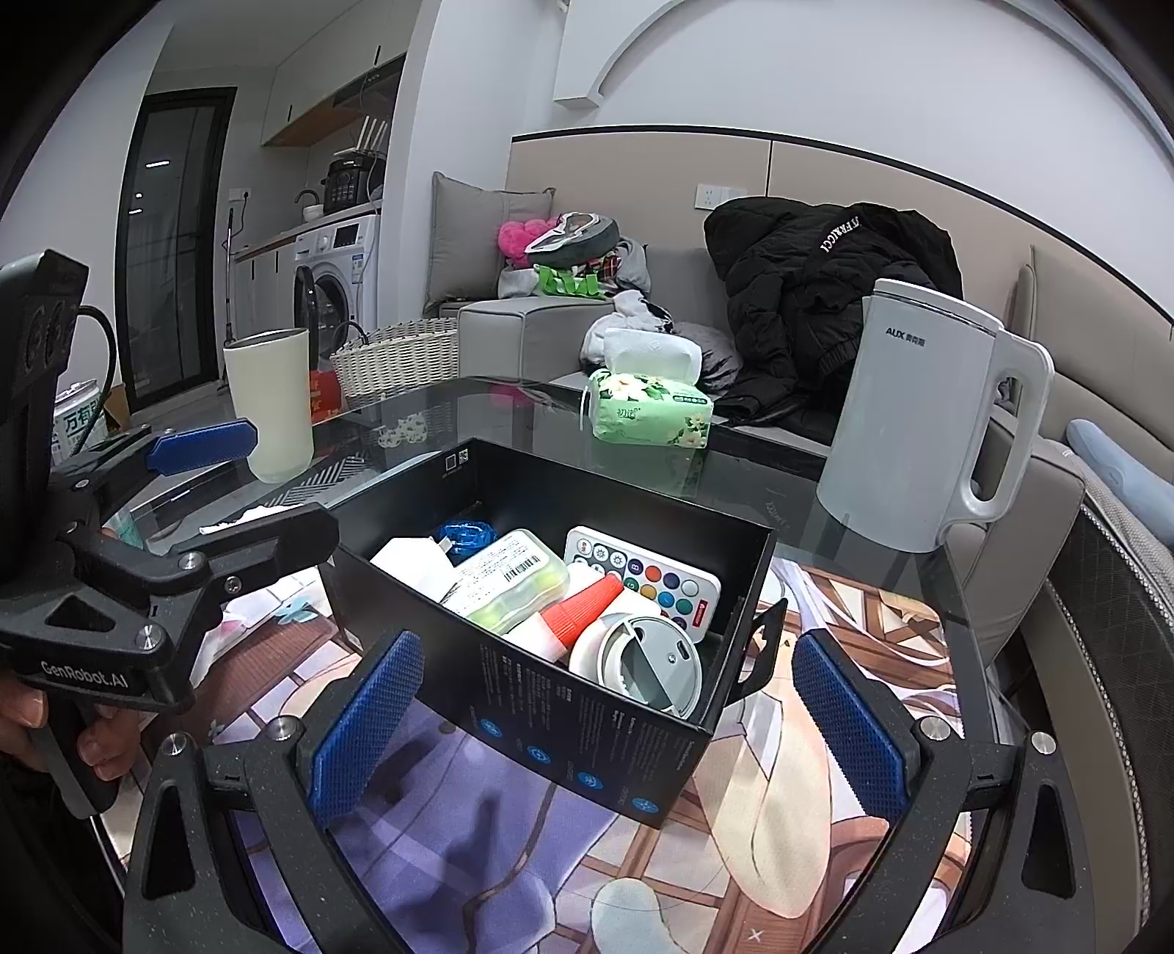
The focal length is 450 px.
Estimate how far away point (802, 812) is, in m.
0.143
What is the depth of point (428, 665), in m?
0.154
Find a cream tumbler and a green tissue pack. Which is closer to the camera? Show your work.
Cream tumbler: at (266, 365), depth ≈ 27.8 cm
Green tissue pack: at (633, 409), depth ≈ 44.2 cm
Compare the depths: 27.8 < 44.2
Closer: cream tumbler
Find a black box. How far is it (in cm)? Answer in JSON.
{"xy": [629, 756], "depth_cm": 12.1}
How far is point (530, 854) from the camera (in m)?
0.125
